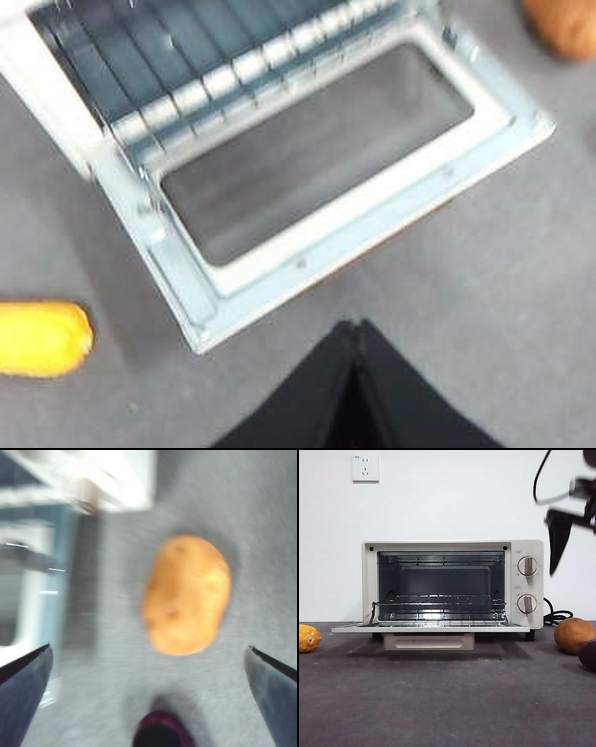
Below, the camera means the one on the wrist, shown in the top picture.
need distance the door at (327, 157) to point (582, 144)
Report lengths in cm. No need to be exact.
20 centimeters
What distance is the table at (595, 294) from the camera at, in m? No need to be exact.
0.50 meters
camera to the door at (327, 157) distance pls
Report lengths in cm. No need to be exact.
56 centimeters
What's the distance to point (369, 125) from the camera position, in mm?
566 millimeters
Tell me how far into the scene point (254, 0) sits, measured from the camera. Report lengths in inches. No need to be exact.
22 inches
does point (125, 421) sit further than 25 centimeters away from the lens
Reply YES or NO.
YES
